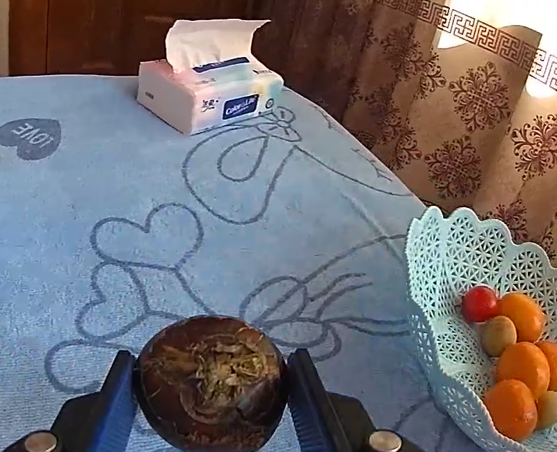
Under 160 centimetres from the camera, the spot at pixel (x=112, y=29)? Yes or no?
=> Yes.
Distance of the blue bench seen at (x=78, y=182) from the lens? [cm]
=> The camera sees the blue bench seen at (x=78, y=182) at a depth of 28.9 centimetres.
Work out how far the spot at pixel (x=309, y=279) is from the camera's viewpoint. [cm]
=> The estimated depth of the spot at pixel (x=309, y=279) from the camera is 28.1 centimetres.
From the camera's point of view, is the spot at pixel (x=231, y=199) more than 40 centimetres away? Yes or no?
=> No.
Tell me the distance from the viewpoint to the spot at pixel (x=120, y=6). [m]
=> From the lens, the spot at pixel (x=120, y=6) is about 1.142 metres away.
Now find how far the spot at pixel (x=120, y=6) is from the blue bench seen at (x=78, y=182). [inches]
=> From the blue bench seen at (x=78, y=182) to the spot at pixel (x=120, y=6) it is 44.3 inches.
